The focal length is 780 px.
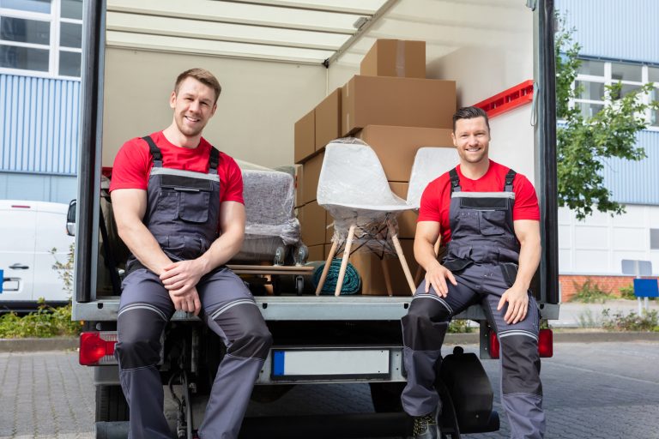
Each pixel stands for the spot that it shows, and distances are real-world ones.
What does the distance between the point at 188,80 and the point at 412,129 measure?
189 centimetres

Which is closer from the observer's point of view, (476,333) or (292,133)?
(292,133)

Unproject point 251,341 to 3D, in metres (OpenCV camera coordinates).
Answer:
(-0.32, 0.50, 3.19)

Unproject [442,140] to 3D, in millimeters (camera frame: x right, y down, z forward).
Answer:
(733, -516, 5098)

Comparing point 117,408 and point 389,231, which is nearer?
point 117,408

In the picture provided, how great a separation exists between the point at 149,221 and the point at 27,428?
232cm

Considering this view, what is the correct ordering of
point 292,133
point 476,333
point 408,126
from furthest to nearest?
point 476,333, point 292,133, point 408,126

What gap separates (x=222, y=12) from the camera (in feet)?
23.1

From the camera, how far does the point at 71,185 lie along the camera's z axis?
18203 mm

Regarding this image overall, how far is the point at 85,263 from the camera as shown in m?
3.29

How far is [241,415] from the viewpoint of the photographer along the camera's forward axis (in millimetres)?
3119

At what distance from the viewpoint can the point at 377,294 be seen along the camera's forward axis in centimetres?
484

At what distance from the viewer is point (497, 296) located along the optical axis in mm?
3637

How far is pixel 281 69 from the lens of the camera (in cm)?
764

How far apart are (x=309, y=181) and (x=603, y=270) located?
1808 cm

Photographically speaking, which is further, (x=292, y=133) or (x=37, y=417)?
(x=292, y=133)

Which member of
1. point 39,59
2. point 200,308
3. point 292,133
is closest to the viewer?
point 200,308

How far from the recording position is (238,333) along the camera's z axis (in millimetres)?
3217

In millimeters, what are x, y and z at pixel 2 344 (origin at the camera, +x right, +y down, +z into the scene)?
(-3753, 1431, 8992)

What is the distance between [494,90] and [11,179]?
15.3 meters

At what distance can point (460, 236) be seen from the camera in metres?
3.80

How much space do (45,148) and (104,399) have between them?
50.4 feet

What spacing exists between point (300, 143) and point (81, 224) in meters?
3.67
